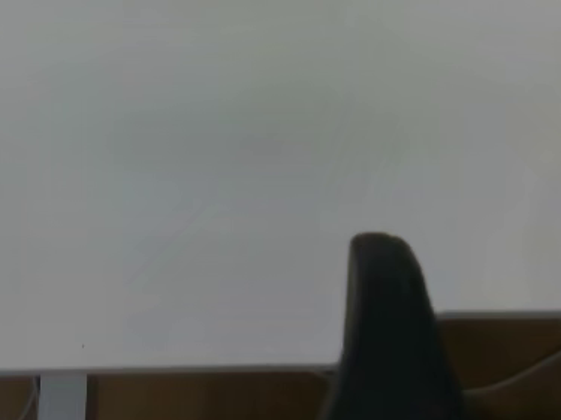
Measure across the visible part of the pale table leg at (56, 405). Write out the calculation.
True size ≈ 6.4 cm
Edges: (38, 405), (86, 405)
Size in the image = 86 - 38 = 48 px
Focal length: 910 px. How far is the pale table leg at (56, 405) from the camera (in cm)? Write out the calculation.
Depth = focal length × true size / size in the image = 910 × 6.4 / 48 = 121.3 cm
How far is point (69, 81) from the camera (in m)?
0.511
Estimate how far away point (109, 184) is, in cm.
48.6
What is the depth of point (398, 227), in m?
0.473
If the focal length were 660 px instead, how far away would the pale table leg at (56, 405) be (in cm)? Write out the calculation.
Depth = focal length × true size / size in the image = 660 × 6.4 / 48 = 88.0 cm
